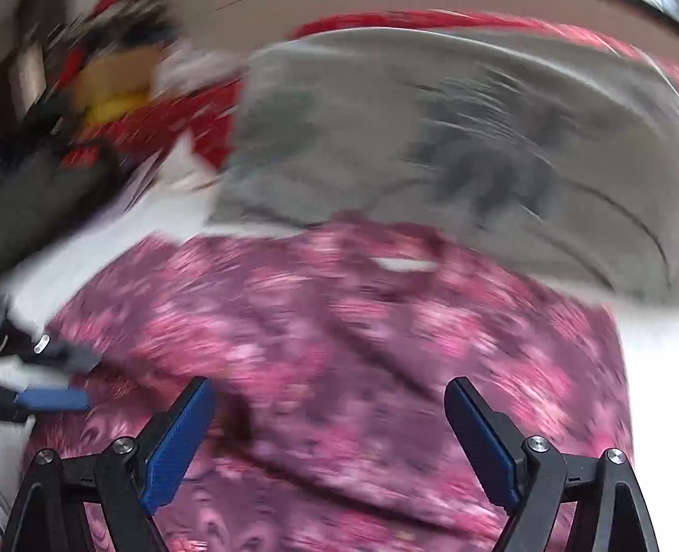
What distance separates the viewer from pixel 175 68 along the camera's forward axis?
0.541m

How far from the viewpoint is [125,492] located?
4.4 cm

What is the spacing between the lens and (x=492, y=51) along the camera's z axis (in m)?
0.234

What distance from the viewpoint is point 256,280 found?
10.42 inches

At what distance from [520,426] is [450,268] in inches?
5.72

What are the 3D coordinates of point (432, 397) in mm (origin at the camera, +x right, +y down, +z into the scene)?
(56, 71, 171)

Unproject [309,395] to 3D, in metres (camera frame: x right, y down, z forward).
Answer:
(-0.017, 0.071, 0.177)

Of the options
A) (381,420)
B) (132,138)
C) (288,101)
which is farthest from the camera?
(132,138)

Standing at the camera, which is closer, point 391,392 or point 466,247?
point 391,392

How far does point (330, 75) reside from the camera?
32.0 centimetres

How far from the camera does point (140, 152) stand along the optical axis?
2.200 ft

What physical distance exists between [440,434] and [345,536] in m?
0.076

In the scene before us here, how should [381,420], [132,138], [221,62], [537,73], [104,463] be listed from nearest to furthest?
[104,463] < [381,420] < [537,73] < [221,62] < [132,138]

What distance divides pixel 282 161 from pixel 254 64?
0.192m

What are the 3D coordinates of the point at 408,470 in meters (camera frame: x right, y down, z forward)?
(0.037, 0.101, 0.138)

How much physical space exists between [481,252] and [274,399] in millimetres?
228

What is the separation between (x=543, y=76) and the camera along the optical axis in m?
0.215

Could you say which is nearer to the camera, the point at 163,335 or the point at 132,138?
the point at 163,335

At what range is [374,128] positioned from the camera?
1.009 feet

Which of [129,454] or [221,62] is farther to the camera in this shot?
[221,62]

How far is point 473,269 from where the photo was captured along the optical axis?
0.258m

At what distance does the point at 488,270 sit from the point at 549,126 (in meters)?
0.161

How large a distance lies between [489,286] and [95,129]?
1068mm
